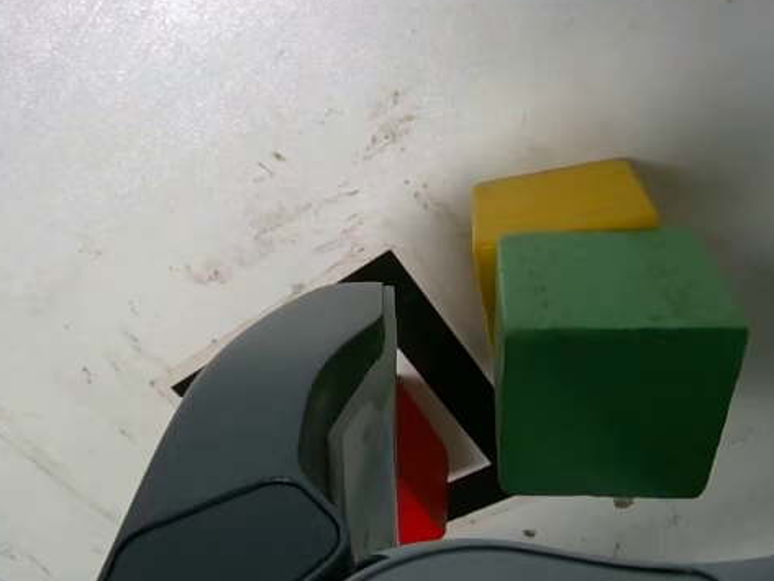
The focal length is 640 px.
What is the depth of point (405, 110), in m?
0.162
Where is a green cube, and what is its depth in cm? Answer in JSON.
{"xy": [619, 325], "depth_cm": 10.7}
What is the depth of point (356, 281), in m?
0.192
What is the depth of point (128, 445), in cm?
24.6
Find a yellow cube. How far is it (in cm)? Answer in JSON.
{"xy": [591, 197], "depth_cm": 14.8}
